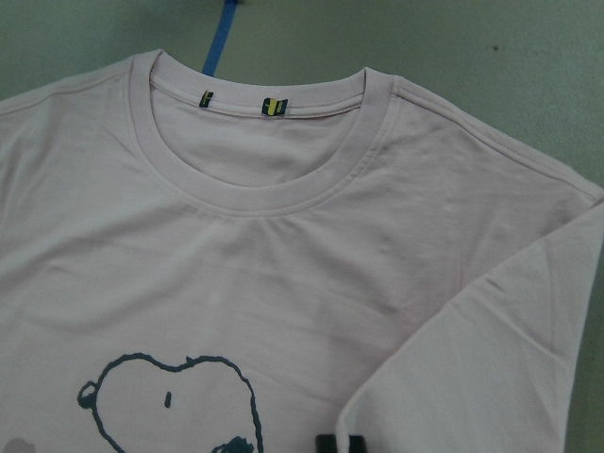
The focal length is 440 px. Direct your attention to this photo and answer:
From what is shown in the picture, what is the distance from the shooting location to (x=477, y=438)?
201 mm

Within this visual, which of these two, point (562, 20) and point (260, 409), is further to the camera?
point (562, 20)

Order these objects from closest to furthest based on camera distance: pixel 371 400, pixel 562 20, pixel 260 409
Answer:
pixel 371 400 < pixel 260 409 < pixel 562 20

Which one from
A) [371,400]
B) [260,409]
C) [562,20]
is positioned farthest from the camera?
[562,20]

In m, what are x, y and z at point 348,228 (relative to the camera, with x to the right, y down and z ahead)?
(0.027, 0.002, 0.262)

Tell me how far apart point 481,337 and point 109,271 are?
0.751 ft

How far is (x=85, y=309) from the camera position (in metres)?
0.283

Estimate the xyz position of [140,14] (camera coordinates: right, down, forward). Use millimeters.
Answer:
(-126, -163, 337)

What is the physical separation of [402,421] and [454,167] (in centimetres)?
14.5

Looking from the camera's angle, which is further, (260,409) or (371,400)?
(260,409)

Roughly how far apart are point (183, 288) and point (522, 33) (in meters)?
0.264

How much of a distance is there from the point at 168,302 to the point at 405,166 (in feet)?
0.554

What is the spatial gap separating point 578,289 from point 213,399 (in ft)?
0.686

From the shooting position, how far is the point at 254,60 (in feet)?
1.004

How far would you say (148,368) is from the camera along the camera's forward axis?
26.5cm

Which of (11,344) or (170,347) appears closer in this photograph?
(170,347)

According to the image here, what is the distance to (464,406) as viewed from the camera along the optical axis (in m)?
0.205

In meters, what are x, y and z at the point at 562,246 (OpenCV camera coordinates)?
(0.140, 0.012, 0.235)

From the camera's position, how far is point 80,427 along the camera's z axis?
0.264 metres

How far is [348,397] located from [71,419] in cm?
17.1

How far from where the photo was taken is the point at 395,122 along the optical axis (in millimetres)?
272

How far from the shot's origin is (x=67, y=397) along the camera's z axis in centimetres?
27.0

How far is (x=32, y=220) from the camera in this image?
309mm
